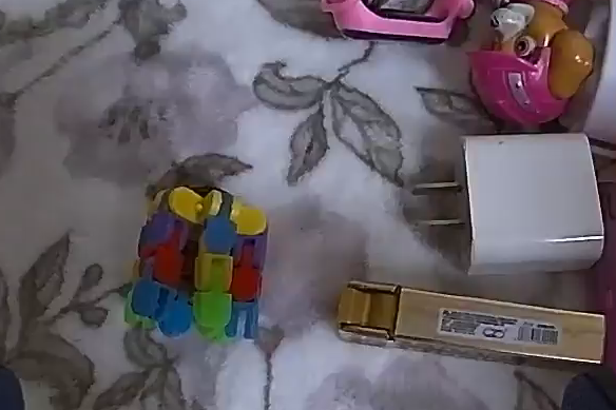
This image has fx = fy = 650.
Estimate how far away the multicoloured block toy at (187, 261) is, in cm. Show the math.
Physical size ≈ 3.6 cm
Endpoints: (137, 257), (260, 269)
Size in pixels = √((260 − 137)² + (269 − 257)²) = 124 px
Distance = focal length × physical size ÷ size in pixels = 650 × 3.6 ÷ 124 = 18.9 cm
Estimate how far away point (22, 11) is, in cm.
26.5
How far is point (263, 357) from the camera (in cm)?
19.6
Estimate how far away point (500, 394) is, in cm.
18.3
